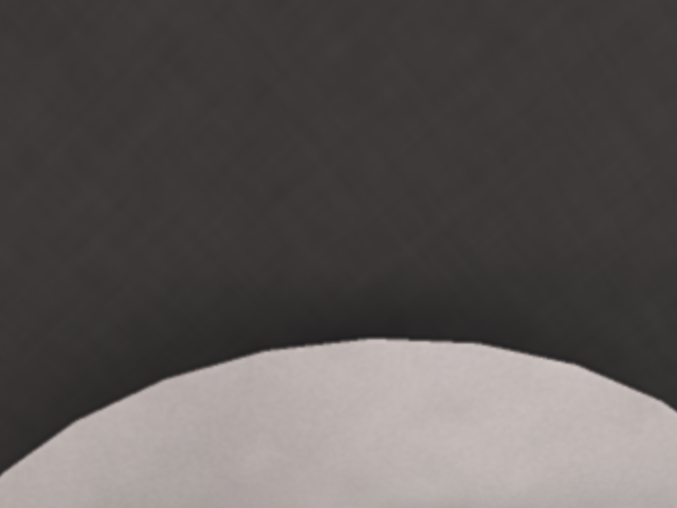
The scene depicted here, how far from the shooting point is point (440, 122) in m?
0.087

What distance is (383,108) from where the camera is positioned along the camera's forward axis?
0.279ft

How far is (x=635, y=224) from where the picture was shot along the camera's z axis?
0.316 feet

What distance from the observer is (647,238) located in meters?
0.097

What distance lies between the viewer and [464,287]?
9.4cm

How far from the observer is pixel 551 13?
0.087 m

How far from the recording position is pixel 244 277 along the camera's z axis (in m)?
0.087
